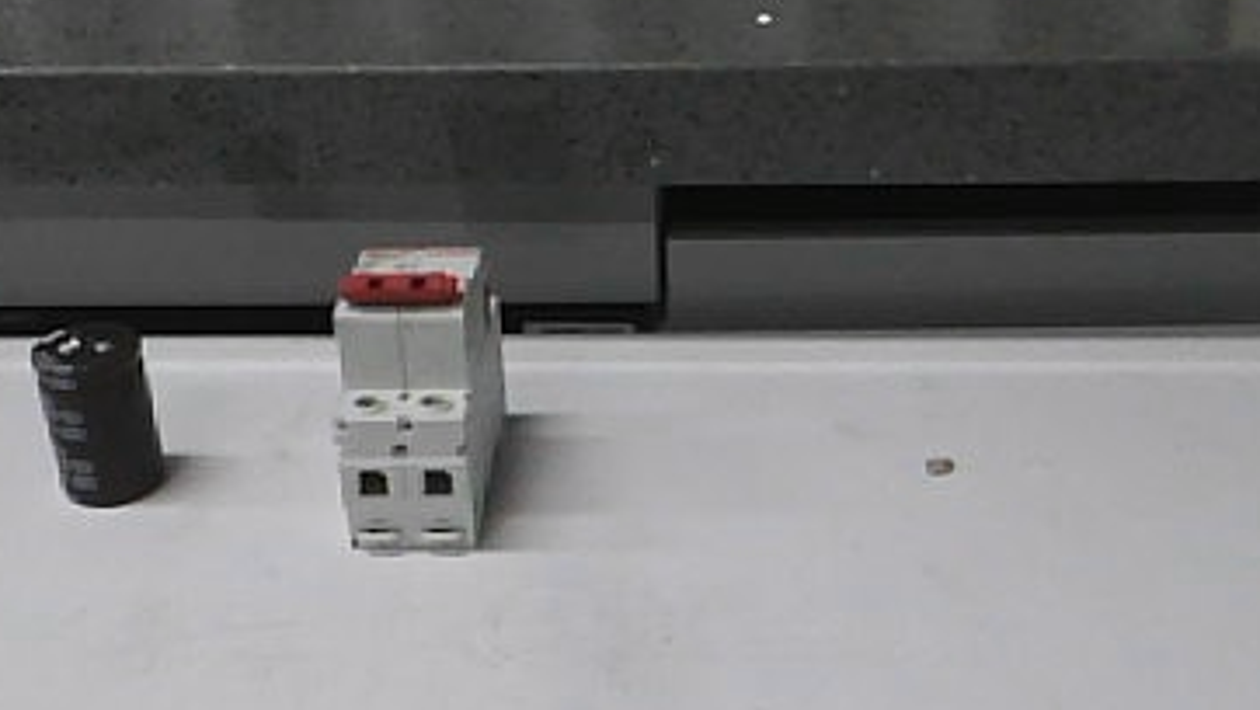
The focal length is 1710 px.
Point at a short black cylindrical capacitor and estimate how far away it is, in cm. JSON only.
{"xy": [99, 412], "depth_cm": 48.2}
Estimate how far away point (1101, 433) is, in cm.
51.0
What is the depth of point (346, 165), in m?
0.548
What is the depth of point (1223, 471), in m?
0.489
